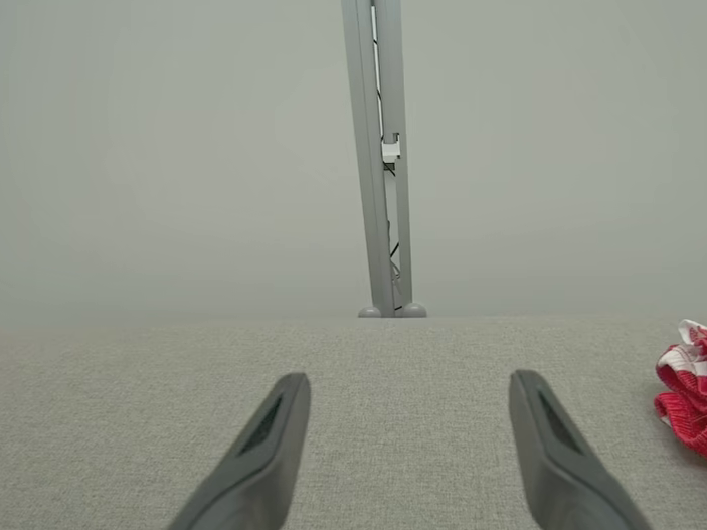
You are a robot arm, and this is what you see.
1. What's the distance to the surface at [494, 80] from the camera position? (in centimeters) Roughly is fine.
Estimated at 68 centimeters.
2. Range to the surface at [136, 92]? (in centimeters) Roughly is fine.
The camera is 75 centimeters from the surface at [136, 92].
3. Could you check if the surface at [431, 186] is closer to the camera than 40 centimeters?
no
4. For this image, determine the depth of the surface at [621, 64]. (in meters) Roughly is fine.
0.64 meters from the camera.
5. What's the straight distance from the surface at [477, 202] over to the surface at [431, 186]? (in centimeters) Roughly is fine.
Looks like 7 centimeters.
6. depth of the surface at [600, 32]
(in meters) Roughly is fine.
Its depth is about 0.64 meters.
